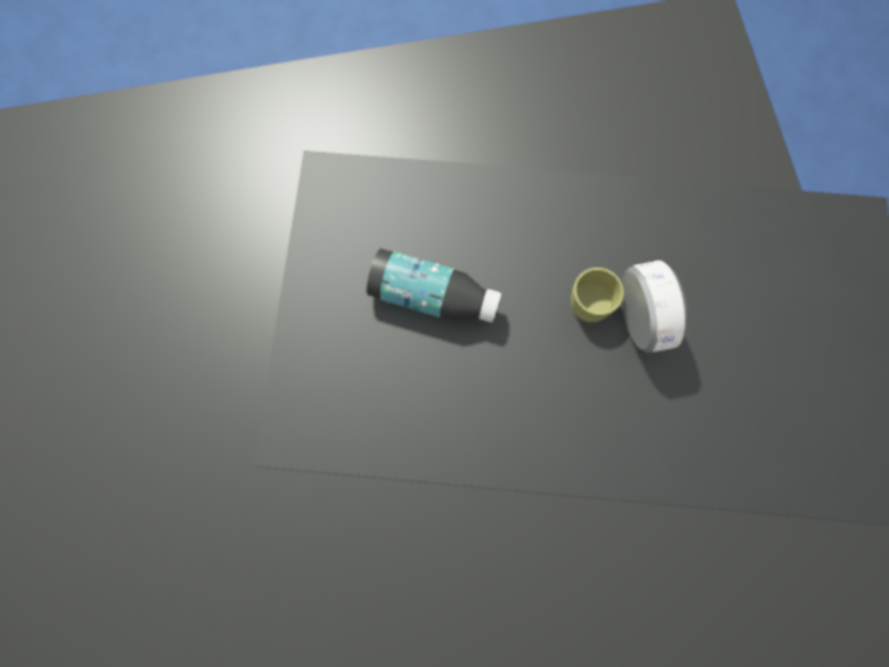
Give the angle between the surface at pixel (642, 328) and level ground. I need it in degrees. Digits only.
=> 90
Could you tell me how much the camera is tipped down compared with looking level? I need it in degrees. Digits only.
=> 75
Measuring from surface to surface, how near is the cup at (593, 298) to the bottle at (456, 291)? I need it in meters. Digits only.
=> 0.07
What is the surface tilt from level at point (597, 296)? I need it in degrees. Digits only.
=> 0
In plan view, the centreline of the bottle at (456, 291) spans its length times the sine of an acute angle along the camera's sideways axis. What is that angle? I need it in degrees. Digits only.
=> 73
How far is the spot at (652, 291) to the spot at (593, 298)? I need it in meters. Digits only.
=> 0.09
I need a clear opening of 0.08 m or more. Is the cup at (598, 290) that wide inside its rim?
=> Nope.
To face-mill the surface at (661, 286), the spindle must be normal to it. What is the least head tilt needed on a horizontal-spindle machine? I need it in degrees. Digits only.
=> 80
